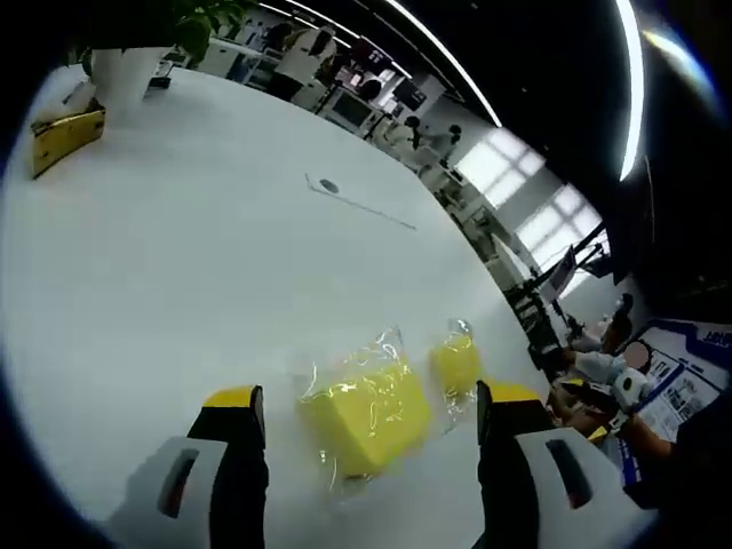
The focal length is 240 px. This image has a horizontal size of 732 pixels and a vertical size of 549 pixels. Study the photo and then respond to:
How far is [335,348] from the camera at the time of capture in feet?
0.708

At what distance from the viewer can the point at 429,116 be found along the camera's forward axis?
5443 mm

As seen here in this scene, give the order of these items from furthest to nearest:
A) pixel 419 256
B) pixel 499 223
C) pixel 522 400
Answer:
1. pixel 499 223
2. pixel 419 256
3. pixel 522 400

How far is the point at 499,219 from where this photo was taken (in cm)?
442.4

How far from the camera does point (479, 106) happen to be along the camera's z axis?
451.4 centimetres

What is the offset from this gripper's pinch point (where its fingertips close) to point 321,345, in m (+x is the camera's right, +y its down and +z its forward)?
(-0.041, 0.013, 0.084)

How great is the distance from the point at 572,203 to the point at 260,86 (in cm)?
543.4

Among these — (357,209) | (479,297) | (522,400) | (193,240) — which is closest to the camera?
(522,400)

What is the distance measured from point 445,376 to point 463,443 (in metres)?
0.096

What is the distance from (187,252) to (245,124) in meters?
0.371

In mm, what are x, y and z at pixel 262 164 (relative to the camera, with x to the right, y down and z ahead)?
(-170, -175, 327)

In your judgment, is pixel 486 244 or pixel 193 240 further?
pixel 486 244

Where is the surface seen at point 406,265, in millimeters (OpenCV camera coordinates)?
(63, -15, 415)

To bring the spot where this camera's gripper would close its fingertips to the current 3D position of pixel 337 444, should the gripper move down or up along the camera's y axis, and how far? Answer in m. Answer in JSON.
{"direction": "down", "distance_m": 0.065}

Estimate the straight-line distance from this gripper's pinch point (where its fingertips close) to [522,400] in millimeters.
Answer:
82

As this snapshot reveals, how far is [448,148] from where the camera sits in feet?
10.263

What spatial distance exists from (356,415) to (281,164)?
1.269 ft

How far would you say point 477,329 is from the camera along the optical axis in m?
0.449

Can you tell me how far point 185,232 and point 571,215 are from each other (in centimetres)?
532.5

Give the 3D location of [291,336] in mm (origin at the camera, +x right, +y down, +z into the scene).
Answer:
(-67, 53, 194)

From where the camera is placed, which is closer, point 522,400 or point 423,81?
point 522,400

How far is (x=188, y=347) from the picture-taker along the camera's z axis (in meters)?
0.128

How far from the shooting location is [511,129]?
4.121 m

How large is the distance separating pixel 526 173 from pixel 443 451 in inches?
217.06

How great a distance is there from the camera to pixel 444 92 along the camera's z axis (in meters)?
4.889

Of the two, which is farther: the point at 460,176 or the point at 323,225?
the point at 460,176

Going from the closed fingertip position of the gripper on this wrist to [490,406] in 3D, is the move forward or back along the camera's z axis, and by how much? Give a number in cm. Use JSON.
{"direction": "back", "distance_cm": 4.5}
